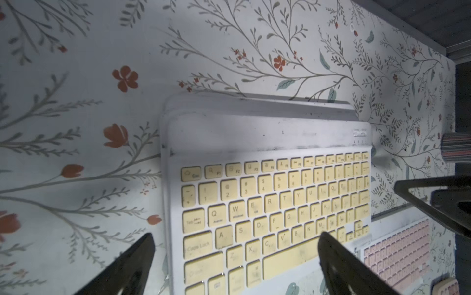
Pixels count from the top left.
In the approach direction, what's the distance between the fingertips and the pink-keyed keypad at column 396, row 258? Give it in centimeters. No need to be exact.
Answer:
Roughly 11 cm.
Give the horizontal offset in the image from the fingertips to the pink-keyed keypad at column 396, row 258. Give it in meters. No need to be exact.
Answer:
Looks like 0.29 m to the right.
